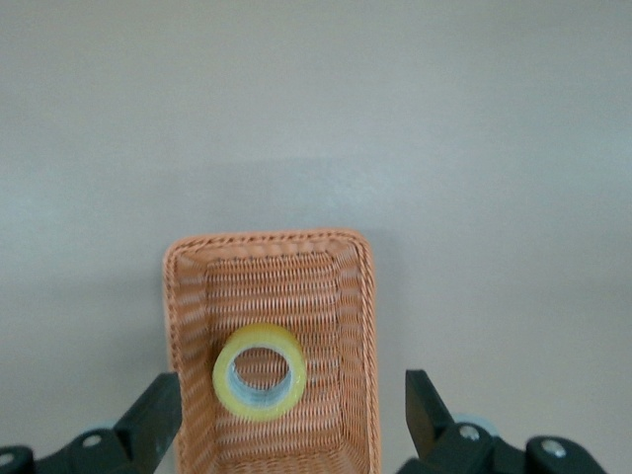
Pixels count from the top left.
The along-axis distance from the fingertips to the tape seen at (253, 404) works out to 0.29 m.
To center on the tape seen at (253, 404), the arm must translate left.
The remaining forward travel before the fingers are even with the basket seen at (303, 281) is 0.34 m.
According to the wrist camera, the tape seen at (253, 404) sits relative to the claw's center line at 0.18 m down.
